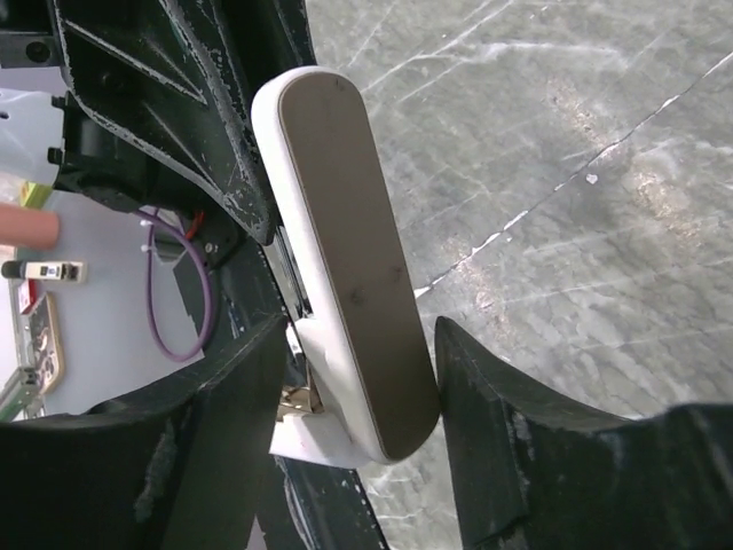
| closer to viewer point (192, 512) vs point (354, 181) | point (192, 512) |
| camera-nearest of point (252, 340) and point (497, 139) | point (252, 340) |
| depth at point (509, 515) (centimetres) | 6.7 |
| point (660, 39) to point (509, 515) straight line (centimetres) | 29.6 |
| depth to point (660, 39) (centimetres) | 25.9 |
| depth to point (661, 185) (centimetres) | 25.0 |
